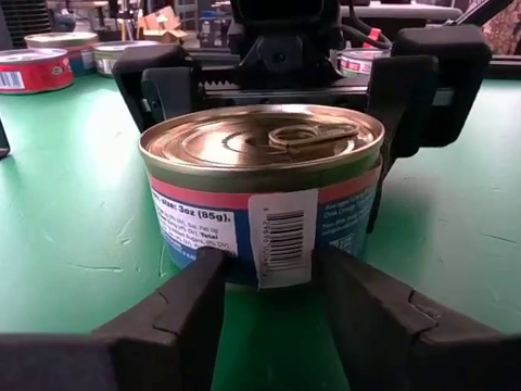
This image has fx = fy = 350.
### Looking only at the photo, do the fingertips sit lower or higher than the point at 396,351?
higher

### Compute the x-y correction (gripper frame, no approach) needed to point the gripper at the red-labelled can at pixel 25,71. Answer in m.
left 0.265 meters, up 0.057 meters

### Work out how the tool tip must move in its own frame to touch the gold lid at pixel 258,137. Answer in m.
left 0.004 meters, up 0.033 meters, forward 0.031 meters

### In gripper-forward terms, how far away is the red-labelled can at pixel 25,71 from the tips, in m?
0.337 meters

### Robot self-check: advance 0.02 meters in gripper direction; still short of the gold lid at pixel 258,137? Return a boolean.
true

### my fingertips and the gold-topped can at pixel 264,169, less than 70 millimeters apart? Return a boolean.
true

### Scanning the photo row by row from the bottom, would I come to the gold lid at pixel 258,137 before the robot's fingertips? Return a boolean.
false

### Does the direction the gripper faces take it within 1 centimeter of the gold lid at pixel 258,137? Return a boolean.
false

